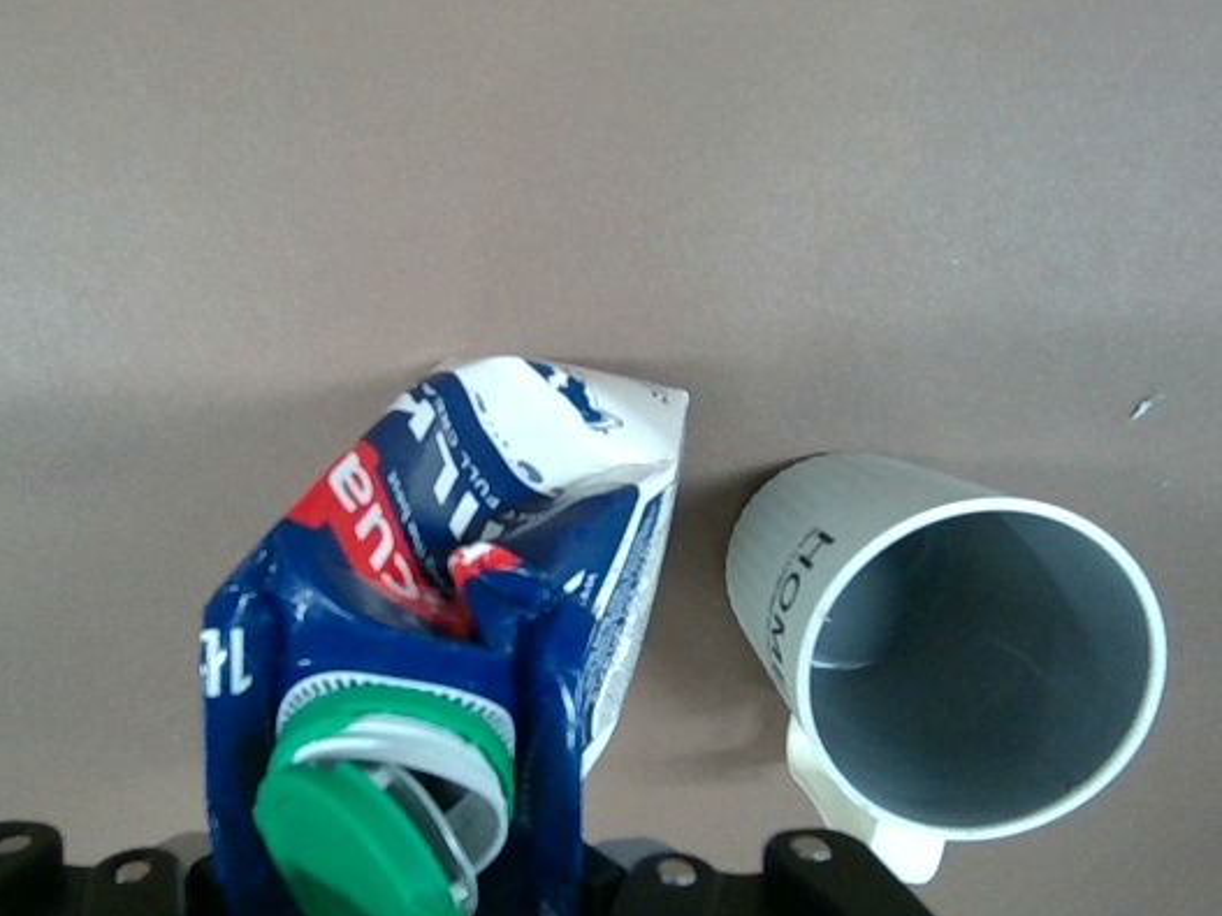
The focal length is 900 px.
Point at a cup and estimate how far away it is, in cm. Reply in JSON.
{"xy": [947, 662], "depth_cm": 26.8}
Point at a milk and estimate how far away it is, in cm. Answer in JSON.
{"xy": [481, 566], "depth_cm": 12.0}
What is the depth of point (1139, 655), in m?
0.198
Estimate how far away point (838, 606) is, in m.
0.293
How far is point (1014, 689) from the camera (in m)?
0.235
